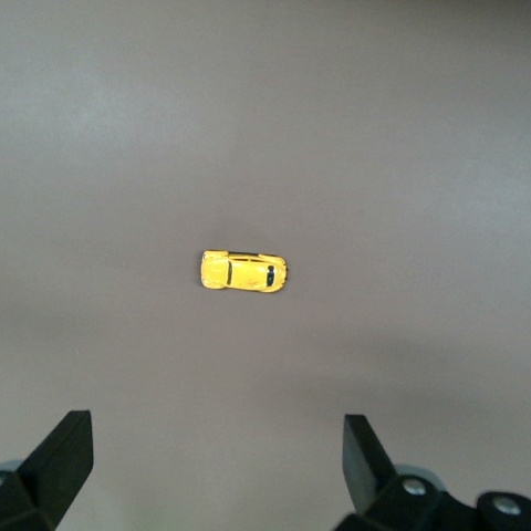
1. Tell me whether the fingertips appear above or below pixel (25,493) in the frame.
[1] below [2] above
[2]
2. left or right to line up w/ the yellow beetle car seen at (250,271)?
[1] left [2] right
[2]
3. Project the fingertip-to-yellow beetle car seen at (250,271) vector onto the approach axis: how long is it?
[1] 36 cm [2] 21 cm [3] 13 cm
[1]
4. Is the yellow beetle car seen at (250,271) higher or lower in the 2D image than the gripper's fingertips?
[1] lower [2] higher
[2]
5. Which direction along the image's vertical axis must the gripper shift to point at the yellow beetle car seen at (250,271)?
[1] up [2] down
[1]
